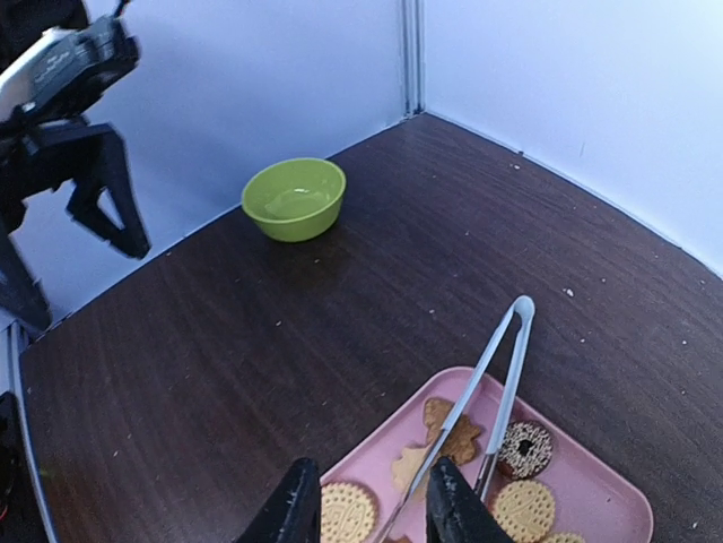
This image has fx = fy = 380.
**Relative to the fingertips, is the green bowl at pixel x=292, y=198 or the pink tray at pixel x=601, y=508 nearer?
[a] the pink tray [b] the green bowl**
a

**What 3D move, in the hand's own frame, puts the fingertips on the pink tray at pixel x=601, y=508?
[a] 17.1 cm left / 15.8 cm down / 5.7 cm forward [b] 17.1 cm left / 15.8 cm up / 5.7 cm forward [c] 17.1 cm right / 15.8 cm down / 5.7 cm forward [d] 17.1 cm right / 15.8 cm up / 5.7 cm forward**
c

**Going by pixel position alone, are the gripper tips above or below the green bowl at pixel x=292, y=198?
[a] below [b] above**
a

